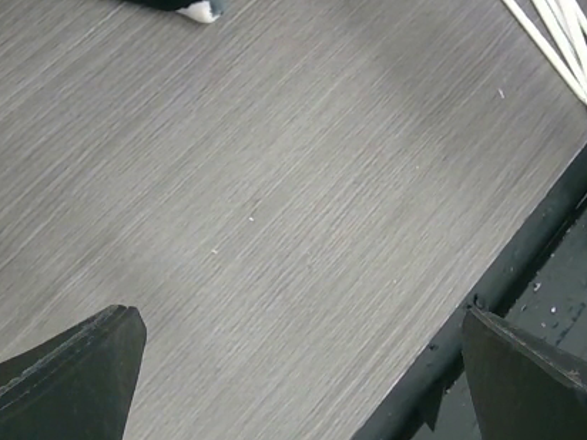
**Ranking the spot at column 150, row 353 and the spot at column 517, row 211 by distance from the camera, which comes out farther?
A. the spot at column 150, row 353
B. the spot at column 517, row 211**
B

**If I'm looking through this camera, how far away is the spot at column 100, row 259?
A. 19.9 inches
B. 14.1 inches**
B

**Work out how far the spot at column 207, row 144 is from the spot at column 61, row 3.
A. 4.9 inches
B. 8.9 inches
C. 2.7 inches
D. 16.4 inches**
A

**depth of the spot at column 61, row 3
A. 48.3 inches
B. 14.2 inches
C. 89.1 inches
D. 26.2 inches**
B

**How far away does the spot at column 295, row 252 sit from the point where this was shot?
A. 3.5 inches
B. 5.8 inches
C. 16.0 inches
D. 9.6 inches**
C

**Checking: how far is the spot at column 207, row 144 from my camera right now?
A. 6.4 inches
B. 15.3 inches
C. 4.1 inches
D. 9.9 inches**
B

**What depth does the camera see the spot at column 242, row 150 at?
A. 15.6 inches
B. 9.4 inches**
A

